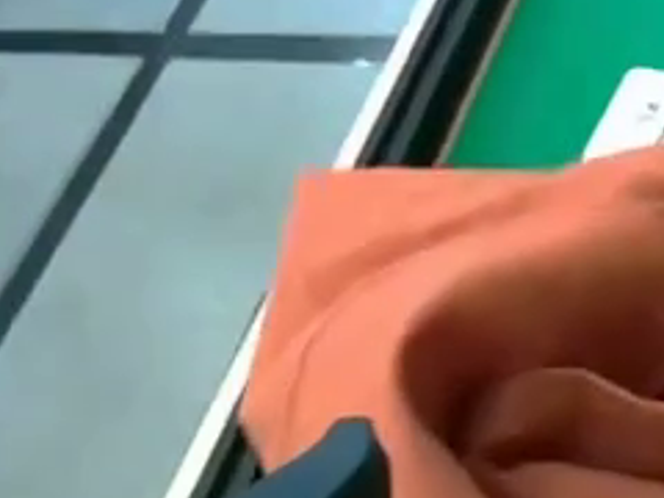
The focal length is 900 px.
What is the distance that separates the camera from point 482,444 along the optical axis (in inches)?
6.56

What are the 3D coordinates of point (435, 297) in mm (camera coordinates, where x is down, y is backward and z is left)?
(9, -165, -19)

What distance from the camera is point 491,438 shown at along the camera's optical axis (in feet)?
0.546

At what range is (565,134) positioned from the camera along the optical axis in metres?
0.341

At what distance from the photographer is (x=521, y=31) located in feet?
1.264

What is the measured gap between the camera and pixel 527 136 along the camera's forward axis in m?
0.350

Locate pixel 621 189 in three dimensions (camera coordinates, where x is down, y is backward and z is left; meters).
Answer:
(-0.013, -0.182, -0.060)

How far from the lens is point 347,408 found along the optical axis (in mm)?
164

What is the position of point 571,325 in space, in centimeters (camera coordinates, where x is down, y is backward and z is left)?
(1.5, -17.1, -4.7)

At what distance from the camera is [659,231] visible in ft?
0.572

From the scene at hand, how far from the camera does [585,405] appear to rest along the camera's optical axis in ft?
0.544

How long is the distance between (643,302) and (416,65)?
226 millimetres

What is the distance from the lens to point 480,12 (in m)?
0.393
